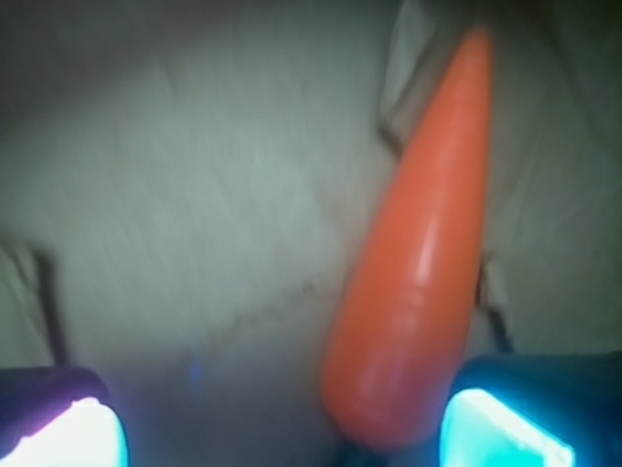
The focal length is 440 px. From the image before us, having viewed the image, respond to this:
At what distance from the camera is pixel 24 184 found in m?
0.101

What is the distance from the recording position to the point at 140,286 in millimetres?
101

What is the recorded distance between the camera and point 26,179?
0.332 feet

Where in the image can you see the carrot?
[420, 274]

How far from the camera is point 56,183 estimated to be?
10.2 centimetres
